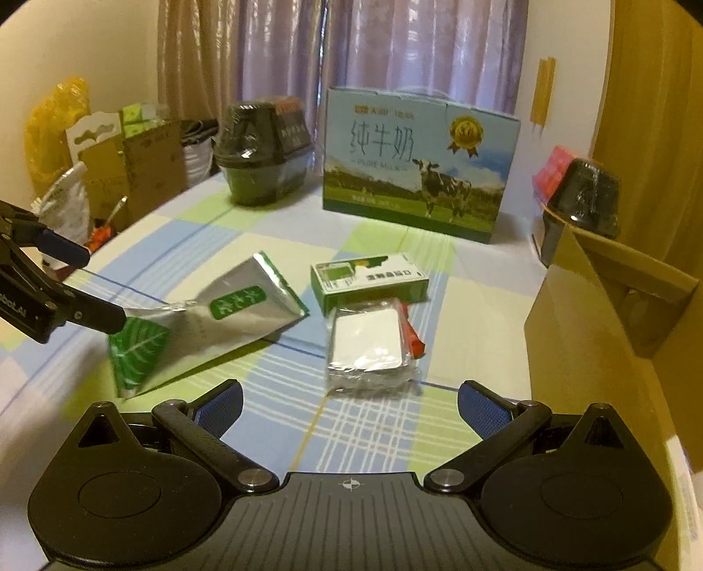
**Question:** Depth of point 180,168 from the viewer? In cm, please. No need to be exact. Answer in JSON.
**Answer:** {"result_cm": 119}

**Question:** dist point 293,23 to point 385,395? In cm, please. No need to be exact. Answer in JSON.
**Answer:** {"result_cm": 152}

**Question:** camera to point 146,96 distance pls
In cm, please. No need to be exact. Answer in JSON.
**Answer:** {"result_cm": 137}

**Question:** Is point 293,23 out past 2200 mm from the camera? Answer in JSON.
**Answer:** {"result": false}

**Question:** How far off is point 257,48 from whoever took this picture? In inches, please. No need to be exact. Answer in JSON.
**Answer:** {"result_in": 44}

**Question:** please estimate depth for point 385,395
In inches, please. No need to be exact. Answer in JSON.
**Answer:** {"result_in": 10}

